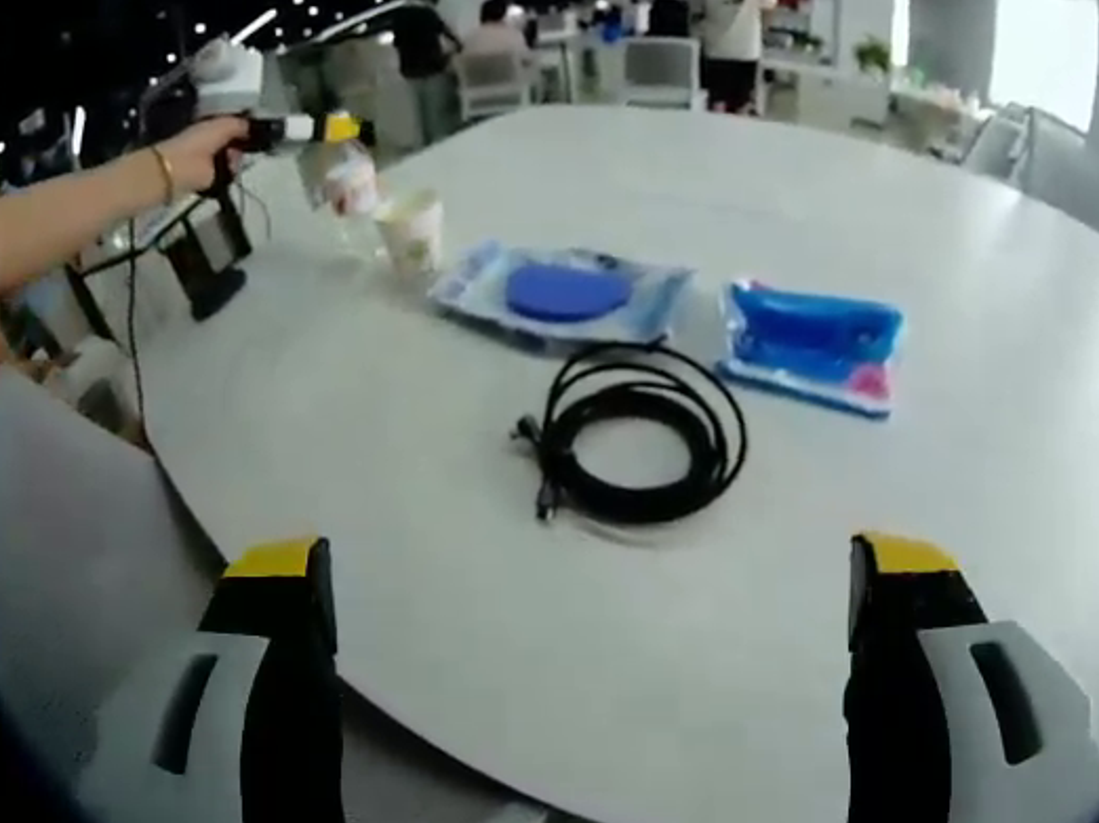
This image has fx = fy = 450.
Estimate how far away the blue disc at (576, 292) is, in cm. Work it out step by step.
Real size ~ 10.3 cm
Edges: (506, 292), (630, 292)
Apparent size = 630 - 506 = 124 px
Depth = focal length * real size / apparent size = 450 * 10.3 / 124 = 37.4 cm
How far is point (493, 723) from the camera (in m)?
0.141
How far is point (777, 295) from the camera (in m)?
0.298
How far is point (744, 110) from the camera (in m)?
2.327
